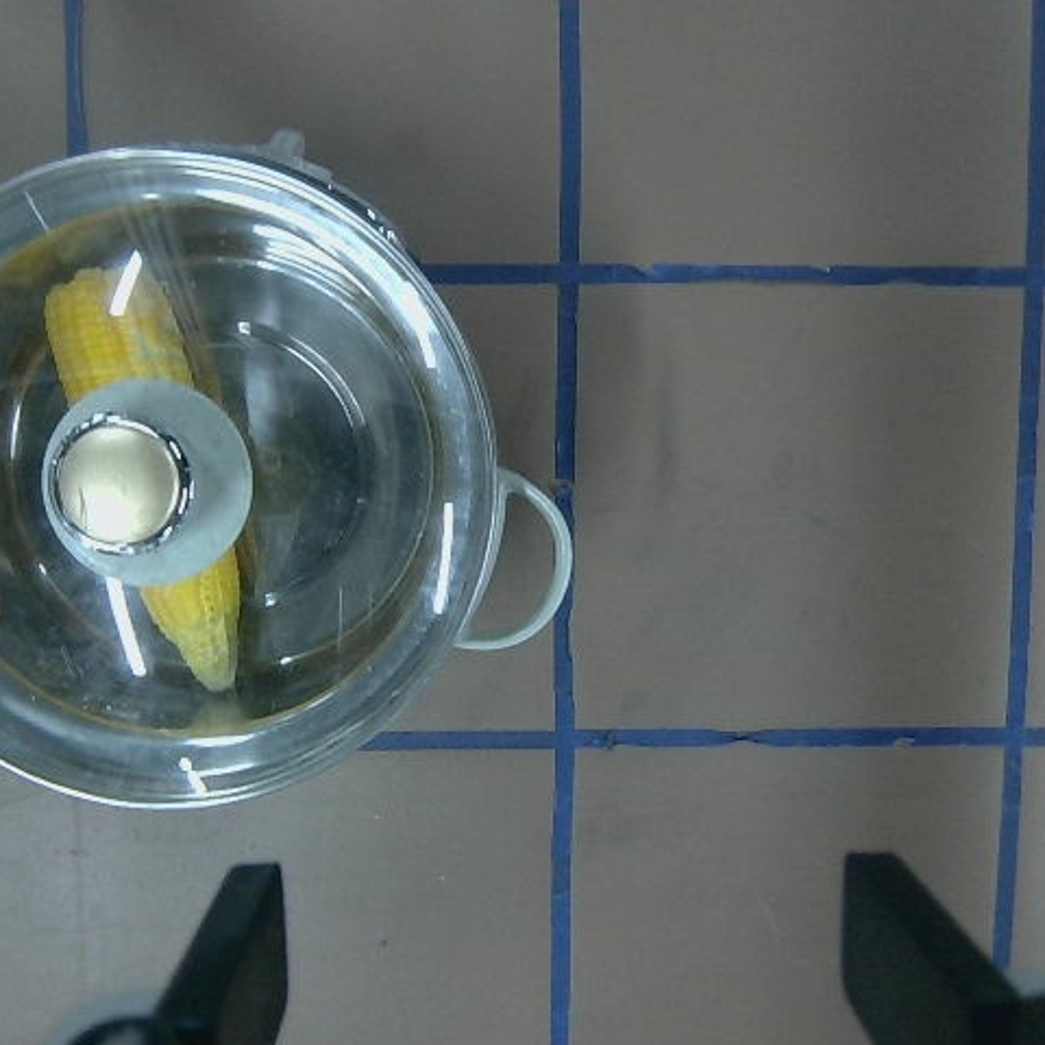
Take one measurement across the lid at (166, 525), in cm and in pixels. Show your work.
True span ≈ 24.1 cm
Edges: (166, 151), (166, 804)
Span in pixels = 804 - 151 = 653 px
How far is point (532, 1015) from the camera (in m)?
0.537
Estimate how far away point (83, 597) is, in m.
0.426
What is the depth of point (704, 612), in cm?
52.1
